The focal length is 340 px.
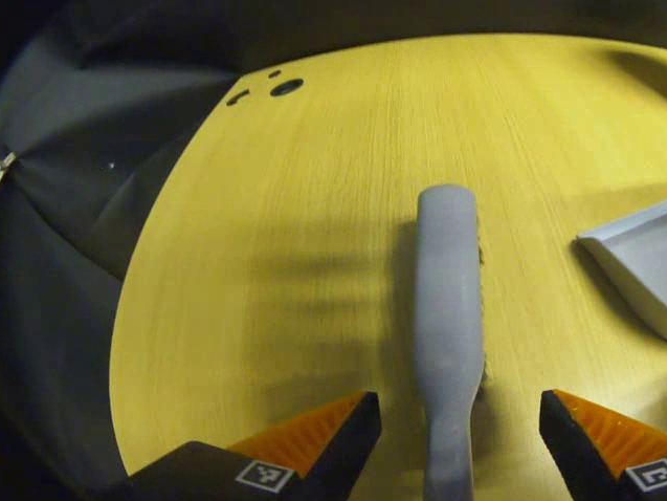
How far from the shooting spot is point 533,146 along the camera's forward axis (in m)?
0.259

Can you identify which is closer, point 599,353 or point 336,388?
point 599,353

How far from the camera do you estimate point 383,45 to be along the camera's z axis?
50.4 cm

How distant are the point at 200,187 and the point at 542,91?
0.444 metres

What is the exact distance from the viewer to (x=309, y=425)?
112 mm

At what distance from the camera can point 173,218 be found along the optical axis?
388 mm

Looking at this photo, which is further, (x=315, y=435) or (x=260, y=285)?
(x=260, y=285)

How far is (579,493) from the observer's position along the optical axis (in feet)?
0.191

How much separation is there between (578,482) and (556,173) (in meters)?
0.268

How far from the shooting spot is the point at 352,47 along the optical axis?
0.531m

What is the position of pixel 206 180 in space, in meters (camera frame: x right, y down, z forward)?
(-0.171, -0.096, 0.407)

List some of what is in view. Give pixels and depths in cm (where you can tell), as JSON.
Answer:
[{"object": "broom", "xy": [448, 306]}, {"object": "desk", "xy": [292, 285], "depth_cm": 26.7}]

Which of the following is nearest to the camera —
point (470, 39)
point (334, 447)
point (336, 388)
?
point (334, 447)

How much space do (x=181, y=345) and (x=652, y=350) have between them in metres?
0.375

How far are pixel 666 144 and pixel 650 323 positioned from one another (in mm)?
242

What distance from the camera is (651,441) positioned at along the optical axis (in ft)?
0.173

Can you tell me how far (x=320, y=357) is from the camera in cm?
22.5

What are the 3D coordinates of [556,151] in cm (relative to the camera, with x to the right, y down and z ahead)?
(19.8, -10.9, 24.6)
